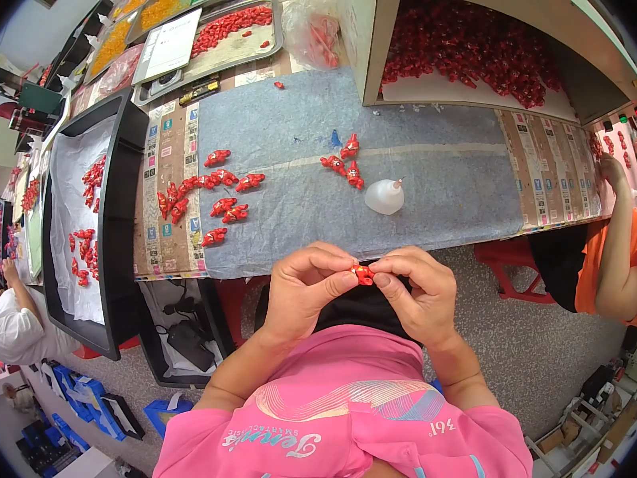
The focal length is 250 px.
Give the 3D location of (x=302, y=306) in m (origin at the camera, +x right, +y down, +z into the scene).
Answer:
(-0.016, 0.067, 0.238)

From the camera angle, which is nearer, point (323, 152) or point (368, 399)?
point (368, 399)

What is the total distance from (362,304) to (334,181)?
0.22 metres

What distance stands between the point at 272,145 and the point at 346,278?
0.709ft

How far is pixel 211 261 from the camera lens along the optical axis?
33.3 centimetres

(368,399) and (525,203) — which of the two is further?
(525,203)

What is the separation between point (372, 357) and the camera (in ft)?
1.11

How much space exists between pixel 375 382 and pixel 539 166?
0.45 meters

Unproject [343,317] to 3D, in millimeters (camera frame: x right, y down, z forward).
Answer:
(44, 140, 420)

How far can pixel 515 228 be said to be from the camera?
29.7 cm

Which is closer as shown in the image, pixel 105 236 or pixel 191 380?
pixel 105 236

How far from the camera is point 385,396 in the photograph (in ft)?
0.74

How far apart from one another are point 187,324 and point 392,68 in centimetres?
70.9

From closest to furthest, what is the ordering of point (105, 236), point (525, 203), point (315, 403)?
point (315, 403), point (105, 236), point (525, 203)

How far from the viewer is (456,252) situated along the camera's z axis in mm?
988

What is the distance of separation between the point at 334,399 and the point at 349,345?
0.14 metres

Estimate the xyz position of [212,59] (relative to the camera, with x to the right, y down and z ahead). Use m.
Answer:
(-0.195, -0.337, 0.336)

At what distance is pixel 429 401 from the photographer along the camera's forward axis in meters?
0.21

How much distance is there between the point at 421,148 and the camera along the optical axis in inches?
12.29

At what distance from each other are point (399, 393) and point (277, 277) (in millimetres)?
194

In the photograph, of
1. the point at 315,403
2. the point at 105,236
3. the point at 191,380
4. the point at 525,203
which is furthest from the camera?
the point at 191,380

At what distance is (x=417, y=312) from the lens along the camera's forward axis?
0.717ft

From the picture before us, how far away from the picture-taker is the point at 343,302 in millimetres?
413
